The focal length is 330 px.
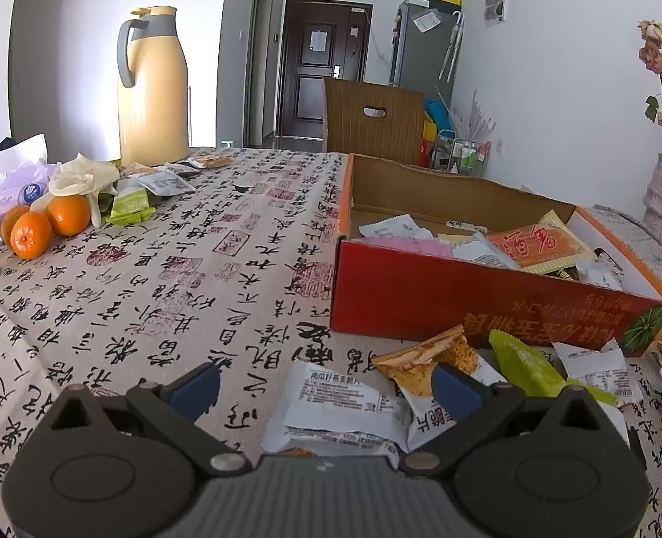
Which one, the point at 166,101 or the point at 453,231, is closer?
the point at 453,231

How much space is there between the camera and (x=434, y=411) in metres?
0.150

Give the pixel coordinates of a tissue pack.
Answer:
(13, 186)

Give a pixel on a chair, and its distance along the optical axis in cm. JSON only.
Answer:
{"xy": [373, 120], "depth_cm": 110.9}

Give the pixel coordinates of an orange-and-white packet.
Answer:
[431,364]

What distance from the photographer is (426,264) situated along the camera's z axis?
18.4 cm

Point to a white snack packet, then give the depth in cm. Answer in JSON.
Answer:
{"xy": [337, 398], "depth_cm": 17.2}

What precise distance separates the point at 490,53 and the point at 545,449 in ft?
8.354

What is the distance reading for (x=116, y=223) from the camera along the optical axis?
315mm

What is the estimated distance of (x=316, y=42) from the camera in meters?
3.842

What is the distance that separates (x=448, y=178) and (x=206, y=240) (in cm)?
28.5

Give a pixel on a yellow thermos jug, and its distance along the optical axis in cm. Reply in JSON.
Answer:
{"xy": [153, 89], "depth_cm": 45.1}

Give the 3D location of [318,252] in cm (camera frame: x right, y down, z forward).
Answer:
(-1.2, -1.6, 31.2)

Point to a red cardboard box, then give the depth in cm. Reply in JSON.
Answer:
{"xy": [466, 293], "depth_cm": 19.2}

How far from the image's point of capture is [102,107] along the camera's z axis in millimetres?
2269

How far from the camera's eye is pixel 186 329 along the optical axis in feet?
0.680

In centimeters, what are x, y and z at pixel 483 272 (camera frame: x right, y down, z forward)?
(9.0, 0.2, 18.2)

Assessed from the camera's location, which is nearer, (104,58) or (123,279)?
(123,279)

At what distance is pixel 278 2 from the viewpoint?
327.8cm

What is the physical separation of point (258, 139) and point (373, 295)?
13.130 ft

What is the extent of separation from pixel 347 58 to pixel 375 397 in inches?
190.15

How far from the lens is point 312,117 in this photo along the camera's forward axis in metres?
4.367

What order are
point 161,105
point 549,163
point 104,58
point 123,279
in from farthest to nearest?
point 104,58, point 549,163, point 161,105, point 123,279
